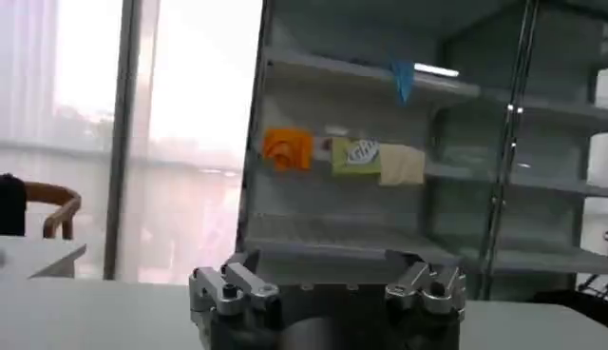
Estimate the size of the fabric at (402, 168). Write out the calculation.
True size ≈ 15.3 cm
Opposite edges: (402, 145), (402, 184)
Size in the image = 184 - 145 = 39 px
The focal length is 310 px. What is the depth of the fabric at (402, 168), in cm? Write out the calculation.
Distance from the camera = focal length × true size / size in the image = 310 × 15.3 / 39 = 121.6 cm
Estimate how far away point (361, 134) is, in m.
1.593
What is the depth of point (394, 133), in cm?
161.4
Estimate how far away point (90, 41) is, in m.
1.600
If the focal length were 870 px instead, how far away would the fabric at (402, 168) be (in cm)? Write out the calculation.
Distance from the camera = focal length × true size / size in the image = 870 × 15.3 / 39 = 341.3 cm
